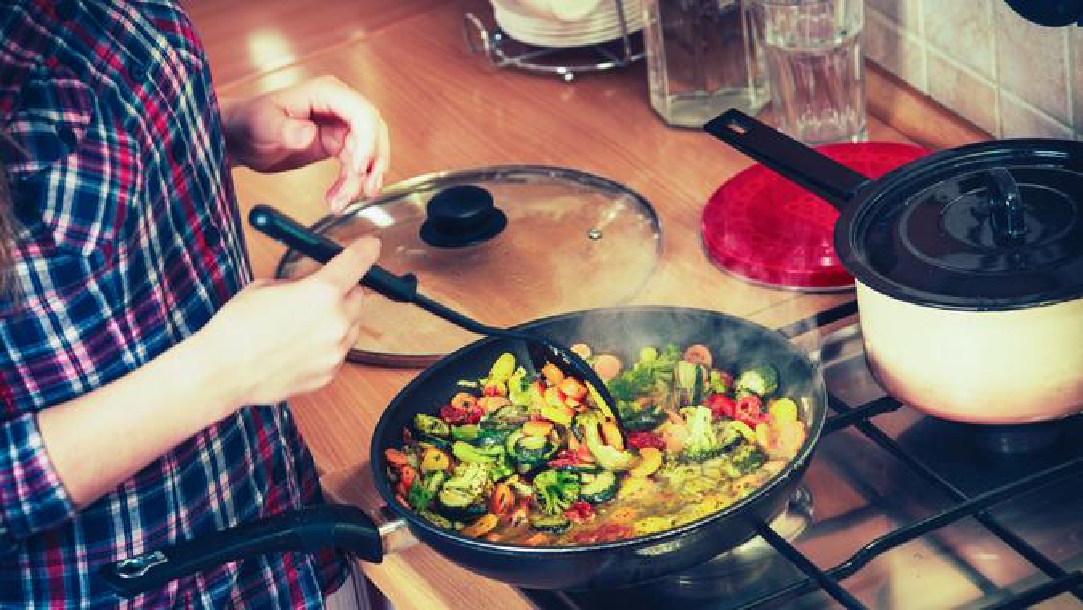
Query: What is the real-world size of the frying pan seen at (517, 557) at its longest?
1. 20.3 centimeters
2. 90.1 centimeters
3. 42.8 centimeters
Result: 3. 42.8 centimeters
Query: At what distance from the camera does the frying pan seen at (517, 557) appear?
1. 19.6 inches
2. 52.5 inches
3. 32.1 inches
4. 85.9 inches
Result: 2. 52.5 inches
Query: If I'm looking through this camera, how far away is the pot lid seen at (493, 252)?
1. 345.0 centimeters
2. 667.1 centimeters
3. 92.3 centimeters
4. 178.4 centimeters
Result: 4. 178.4 centimeters
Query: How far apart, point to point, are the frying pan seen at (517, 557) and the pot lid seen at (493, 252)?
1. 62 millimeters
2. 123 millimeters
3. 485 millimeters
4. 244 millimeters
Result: 3. 485 millimeters
